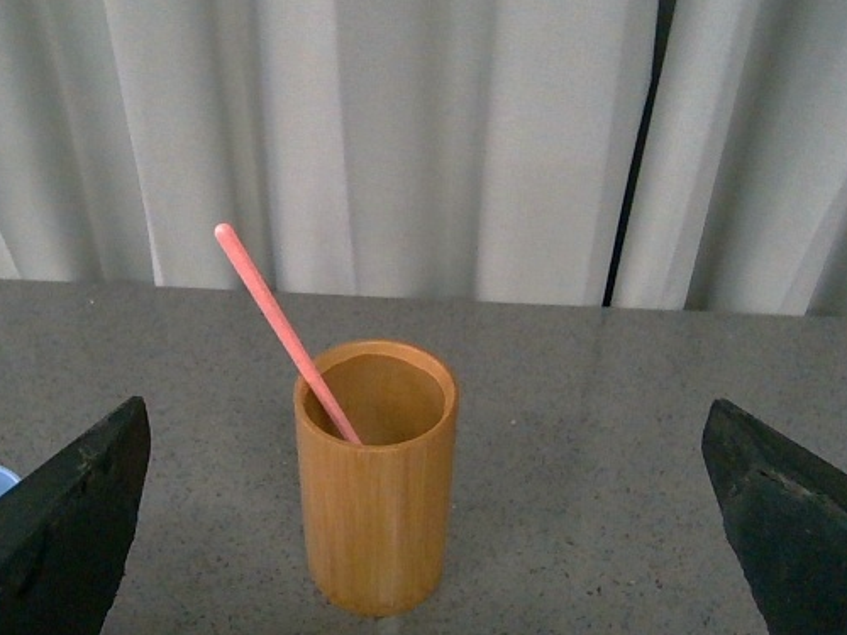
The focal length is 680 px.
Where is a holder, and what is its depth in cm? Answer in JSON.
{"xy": [376, 480], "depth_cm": 30.2}
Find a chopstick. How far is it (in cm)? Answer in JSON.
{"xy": [280, 322], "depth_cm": 32.0}
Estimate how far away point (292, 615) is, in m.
0.363
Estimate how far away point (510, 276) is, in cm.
62.1
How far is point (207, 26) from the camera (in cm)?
54.0
